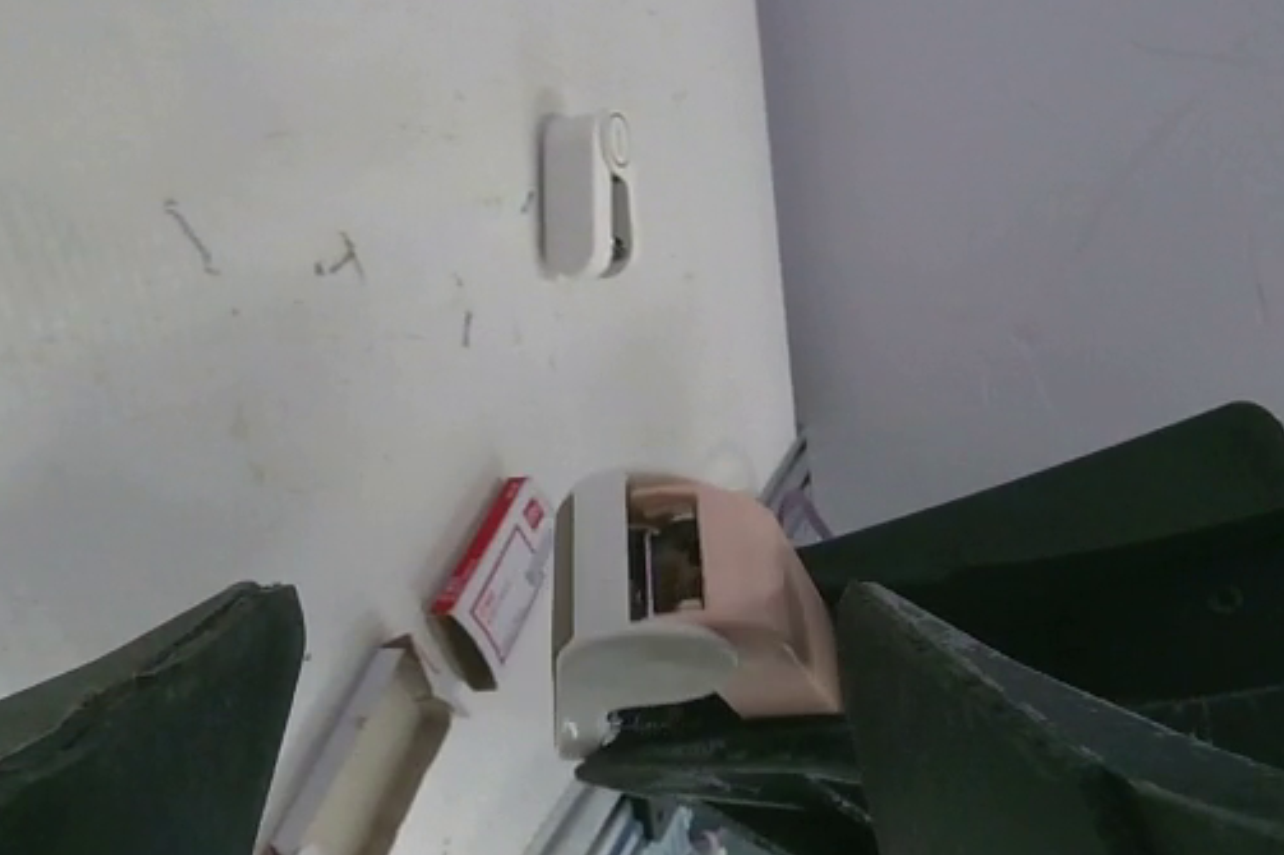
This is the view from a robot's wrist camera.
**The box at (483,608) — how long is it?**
Approx. 7.0 cm

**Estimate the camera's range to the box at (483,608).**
Approx. 32.9 cm

